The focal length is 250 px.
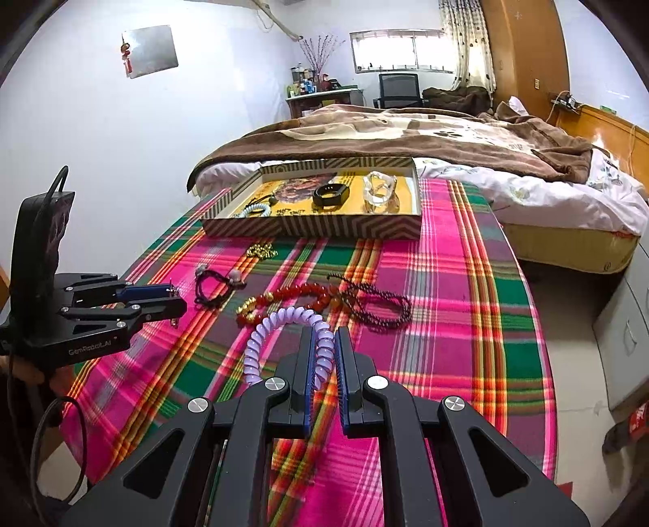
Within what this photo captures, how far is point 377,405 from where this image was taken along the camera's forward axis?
0.236 ft

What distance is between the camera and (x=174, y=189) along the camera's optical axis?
53.36 inches

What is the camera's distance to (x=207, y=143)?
4.946 ft

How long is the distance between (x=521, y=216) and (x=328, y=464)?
0.71 meters

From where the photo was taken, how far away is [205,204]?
1.642ft

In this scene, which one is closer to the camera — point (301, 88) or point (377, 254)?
point (377, 254)

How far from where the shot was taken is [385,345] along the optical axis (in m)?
0.19

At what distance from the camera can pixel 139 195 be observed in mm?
1120

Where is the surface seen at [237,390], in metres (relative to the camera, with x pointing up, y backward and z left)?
(-0.094, -0.175, 0.068)

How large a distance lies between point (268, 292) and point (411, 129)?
1.12 m

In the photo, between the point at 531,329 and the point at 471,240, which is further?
the point at 471,240

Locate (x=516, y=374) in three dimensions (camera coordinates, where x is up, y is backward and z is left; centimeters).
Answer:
(-8.0, -13.9, -15.2)

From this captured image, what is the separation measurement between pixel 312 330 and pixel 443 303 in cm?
14.5

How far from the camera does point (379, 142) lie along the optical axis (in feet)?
2.63

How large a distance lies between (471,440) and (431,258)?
228 millimetres

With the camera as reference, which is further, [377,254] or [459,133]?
[459,133]

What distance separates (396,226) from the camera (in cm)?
27.6
